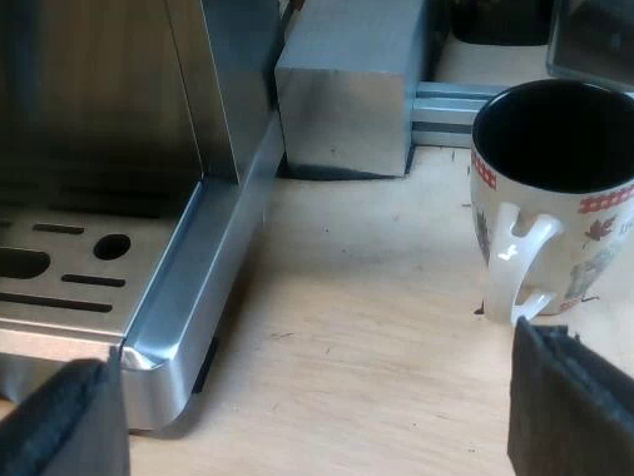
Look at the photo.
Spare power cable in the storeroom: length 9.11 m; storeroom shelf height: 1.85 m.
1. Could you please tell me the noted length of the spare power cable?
9.11 m
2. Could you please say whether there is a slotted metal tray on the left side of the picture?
Yes, there is.
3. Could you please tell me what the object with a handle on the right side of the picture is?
A patterned mug
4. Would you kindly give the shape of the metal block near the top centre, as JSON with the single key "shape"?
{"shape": "box"}
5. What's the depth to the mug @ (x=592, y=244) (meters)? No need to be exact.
0.35
